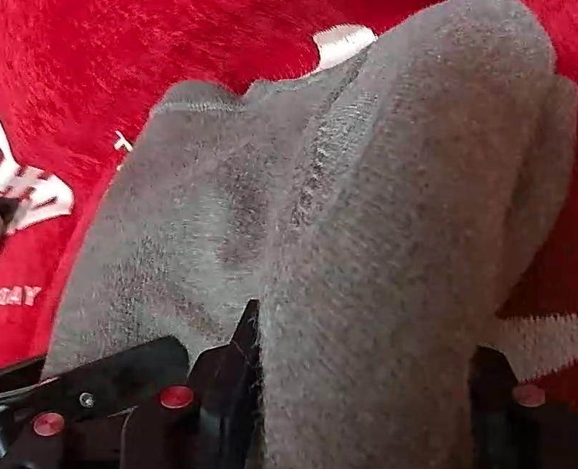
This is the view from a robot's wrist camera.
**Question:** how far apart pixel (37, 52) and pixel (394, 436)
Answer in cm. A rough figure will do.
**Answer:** Looks like 37 centimetres.

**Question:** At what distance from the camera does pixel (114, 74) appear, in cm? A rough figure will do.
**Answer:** Around 30 centimetres.

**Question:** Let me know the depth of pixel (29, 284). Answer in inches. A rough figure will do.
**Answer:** Looks like 20 inches.

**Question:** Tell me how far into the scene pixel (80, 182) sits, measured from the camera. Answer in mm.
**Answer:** That's 508 millimetres.

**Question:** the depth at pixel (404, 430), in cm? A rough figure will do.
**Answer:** Pixel (404, 430) sits about 7 centimetres away.

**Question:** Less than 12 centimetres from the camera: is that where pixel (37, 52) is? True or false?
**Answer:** False

